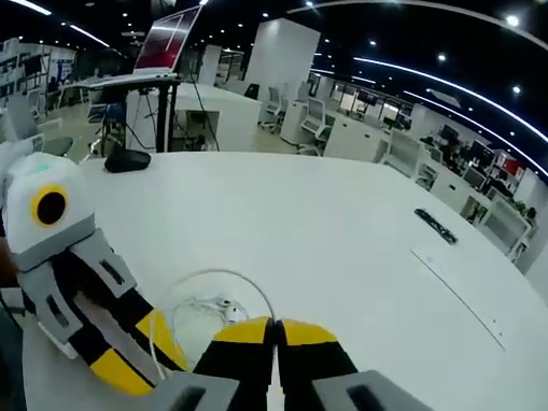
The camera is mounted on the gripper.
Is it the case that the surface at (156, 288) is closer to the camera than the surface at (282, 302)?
Yes.
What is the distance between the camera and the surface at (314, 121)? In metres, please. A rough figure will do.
3.31
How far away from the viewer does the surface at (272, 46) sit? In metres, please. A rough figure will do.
3.92
